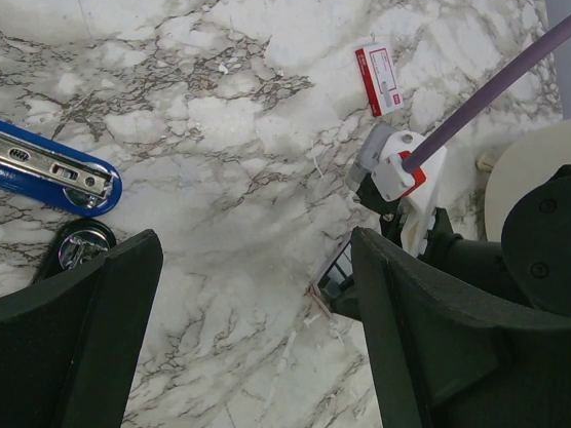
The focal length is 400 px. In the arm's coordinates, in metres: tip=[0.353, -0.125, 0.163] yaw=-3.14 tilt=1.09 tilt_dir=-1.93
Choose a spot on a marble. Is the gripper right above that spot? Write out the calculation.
Marble: at (190, 61)
Going straight down, the gripper lands at: (139, 233)
Offset right in the image ≈ 0.032 m
Offset up in the image ≈ 0.126 m
Image right, in the arm's axes = (cos(yaw), sin(yaw)) = (cos(-3.14), sin(-3.14)) = (-1.000, -0.002)
Image up, in the arm's axes = (-sin(yaw), cos(yaw)) = (0.002, -1.000)
Move = offset right × image right + offset up × image up = 0.032 × (-1.000, -0.002) + 0.126 × (0.002, -1.000) = (-0.032, -0.126) m
New position = tip + move = (0.353, -0.125) + (-0.032, -0.126) = (0.321, -0.251) m
Length of the move = √((-0.032)² + (-0.126)²) = 0.130 m
Lined up (within 0.02 m)? 0.130 ≥ 0.02, so no
